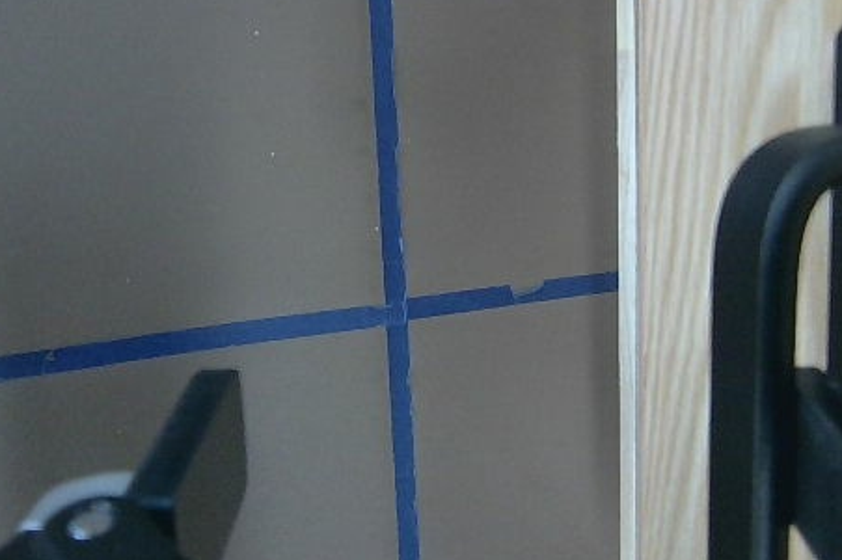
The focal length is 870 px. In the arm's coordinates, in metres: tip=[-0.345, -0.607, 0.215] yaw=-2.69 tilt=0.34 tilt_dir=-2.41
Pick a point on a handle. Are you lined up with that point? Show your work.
Handle: at (760, 350)
Going straight down, the gripper lands at: (312, 218)
Gap right in the picture ≈ 0.031 m
Gap up in the picture ≈ 0.014 m (measured in the arm's xy plane; from this camera angle, the point appears below the landing spot)
Picture right, in the arm's axes = (cos(yaw), sin(yaw)) = (cos(-2.69), sin(-2.69)) = (-0.900, -0.436)
Picture up, in the arm's axes = (-sin(yaw), cos(yaw)) = (0.436, -0.900)
Move = gap right × picture right + gap up × picture up = 0.031 × (-0.900, -0.436) + 0.014 × (0.436, -0.900) = (-0.022, -0.026) m
Target = tip + move = (-0.345, -0.607) + (-0.022, -0.026) = (-0.367, -0.633) m
Distance to move = √((-0.022)² + (-0.026)²) = 0.034 m
Lined up (within 0.02 m)? 0.034 ≥ 0.02, so no
